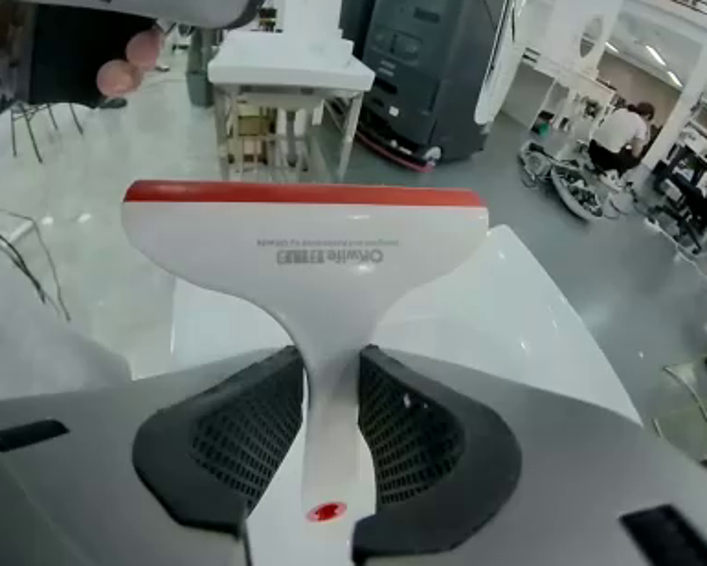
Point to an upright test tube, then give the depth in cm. I can't tell, because I don't see any upright test tube.
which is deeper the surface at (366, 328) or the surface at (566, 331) The surface at (566, 331).
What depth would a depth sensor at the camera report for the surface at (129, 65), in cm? About 6 cm.
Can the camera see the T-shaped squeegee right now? Yes.
